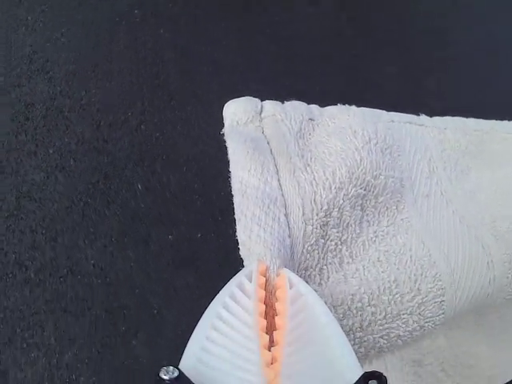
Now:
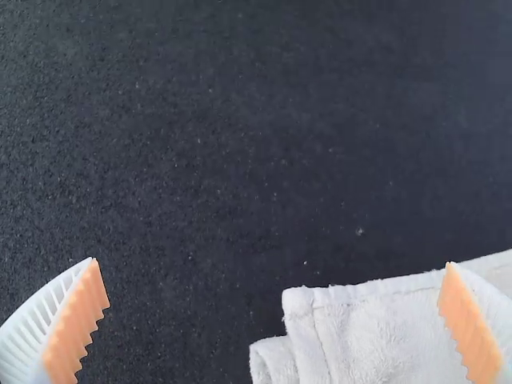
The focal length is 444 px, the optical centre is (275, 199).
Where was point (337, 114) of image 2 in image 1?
hidden
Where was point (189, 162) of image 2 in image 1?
[134, 213]
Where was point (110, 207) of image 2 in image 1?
[67, 277]
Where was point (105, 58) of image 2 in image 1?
[29, 116]
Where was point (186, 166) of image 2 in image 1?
[131, 217]
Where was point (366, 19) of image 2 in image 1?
out of view
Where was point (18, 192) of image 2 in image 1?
out of view
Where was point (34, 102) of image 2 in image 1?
out of view
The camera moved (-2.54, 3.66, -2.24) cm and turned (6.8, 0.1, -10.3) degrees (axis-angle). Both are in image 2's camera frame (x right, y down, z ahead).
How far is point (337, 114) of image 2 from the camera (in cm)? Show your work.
In image 1: hidden, so can't triangulate
Depth by eye: about 25.0 cm
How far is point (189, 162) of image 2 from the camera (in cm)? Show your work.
In image 1: (134, 213)
Lens distortion: too large to triangulate
Depth by eye: about 22.1 cm
